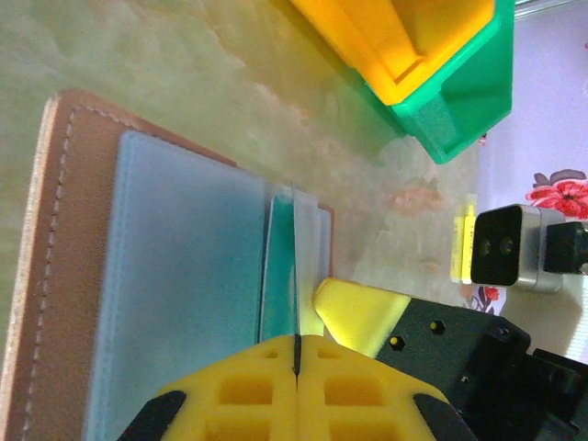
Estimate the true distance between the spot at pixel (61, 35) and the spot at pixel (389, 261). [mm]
Approximately 250 mm.
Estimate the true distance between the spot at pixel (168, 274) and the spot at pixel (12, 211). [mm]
Approximately 42 mm.
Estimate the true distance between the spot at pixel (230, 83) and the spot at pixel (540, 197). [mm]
Approximately 670 mm.
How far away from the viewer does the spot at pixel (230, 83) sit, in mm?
Approximately 143 mm.
